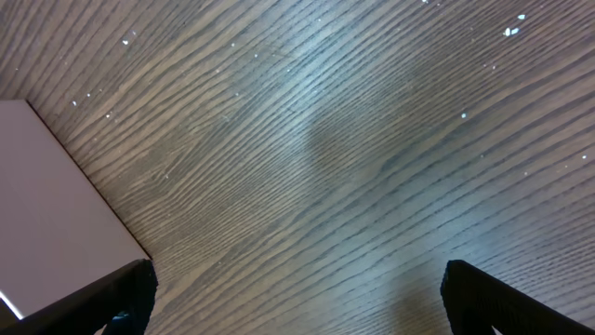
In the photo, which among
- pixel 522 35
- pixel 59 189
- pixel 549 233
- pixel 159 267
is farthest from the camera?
pixel 159 267

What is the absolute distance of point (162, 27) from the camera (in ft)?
0.738

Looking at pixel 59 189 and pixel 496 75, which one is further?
pixel 59 189

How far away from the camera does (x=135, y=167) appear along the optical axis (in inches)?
10.38

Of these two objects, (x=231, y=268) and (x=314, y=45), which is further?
(x=231, y=268)

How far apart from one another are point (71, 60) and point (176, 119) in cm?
10.4

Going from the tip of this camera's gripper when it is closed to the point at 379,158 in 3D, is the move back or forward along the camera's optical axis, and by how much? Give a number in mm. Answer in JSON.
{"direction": "forward", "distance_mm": 123}

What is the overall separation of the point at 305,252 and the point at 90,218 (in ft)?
0.617

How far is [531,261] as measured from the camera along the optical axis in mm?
215

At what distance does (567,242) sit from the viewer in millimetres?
206

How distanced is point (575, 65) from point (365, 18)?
0.127 meters

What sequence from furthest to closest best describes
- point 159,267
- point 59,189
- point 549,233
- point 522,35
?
point 159,267 > point 59,189 > point 549,233 > point 522,35

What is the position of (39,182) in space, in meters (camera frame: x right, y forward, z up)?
(-0.204, 0.239, -0.013)

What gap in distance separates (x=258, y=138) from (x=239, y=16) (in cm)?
8.7

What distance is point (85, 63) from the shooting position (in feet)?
0.809

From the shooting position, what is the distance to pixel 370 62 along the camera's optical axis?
202mm

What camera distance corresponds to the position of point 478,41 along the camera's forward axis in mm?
185

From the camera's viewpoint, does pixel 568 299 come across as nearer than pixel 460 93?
No

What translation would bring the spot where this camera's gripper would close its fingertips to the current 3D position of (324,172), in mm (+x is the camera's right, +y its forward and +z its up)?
(23, 134, 30)

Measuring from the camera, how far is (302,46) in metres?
0.208

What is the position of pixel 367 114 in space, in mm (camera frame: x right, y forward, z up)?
(51, 211, 36)

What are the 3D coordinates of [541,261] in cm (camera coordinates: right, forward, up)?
(17.6, 21.3, -6.8)

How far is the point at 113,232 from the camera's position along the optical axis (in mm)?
271

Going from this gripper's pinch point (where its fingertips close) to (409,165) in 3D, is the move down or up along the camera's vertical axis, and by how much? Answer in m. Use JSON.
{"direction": "up", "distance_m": 0.036}

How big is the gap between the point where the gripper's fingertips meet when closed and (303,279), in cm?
17.6

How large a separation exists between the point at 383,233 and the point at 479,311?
15.9cm

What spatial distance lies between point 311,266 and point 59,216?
0.208 meters
